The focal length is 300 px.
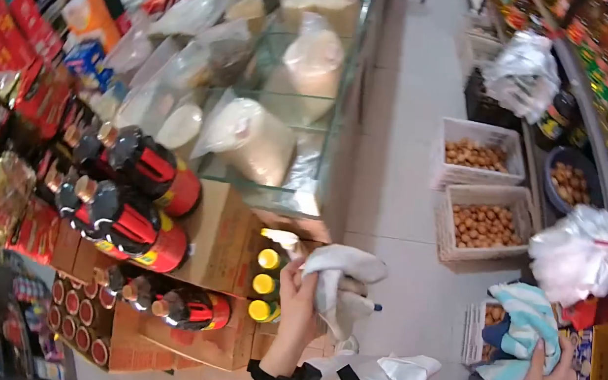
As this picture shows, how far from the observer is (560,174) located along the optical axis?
883 mm

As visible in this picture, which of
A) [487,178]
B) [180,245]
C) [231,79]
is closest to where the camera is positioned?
[180,245]

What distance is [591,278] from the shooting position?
47.3cm

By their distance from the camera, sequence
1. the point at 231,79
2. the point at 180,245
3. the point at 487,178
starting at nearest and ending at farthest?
1. the point at 180,245
2. the point at 231,79
3. the point at 487,178

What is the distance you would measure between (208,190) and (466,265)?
119.6cm

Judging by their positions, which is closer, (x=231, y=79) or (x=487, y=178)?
(x=231, y=79)

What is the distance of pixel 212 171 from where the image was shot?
928mm

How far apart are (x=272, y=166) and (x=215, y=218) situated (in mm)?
225

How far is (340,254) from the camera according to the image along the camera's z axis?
1.481 ft

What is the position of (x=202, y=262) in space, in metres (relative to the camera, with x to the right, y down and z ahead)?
(-0.224, 0.153, 0.619)

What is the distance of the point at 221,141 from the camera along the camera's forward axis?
2.468 feet

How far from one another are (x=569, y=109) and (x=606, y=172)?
1.549 feet

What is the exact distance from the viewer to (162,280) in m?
0.76

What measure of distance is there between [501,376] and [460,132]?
144.1 cm

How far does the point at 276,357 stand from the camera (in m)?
0.37

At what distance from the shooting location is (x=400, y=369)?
17.85 inches

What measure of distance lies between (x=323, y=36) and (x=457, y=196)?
3.574 ft

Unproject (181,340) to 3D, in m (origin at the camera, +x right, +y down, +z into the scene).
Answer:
(-0.412, 0.464, 0.823)

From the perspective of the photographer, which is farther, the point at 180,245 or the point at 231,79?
the point at 231,79

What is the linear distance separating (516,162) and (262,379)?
1.62 meters

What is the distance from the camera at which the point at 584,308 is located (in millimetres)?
555

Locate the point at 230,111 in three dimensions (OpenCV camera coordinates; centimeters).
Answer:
(-20.4, -20.7, 78.5)
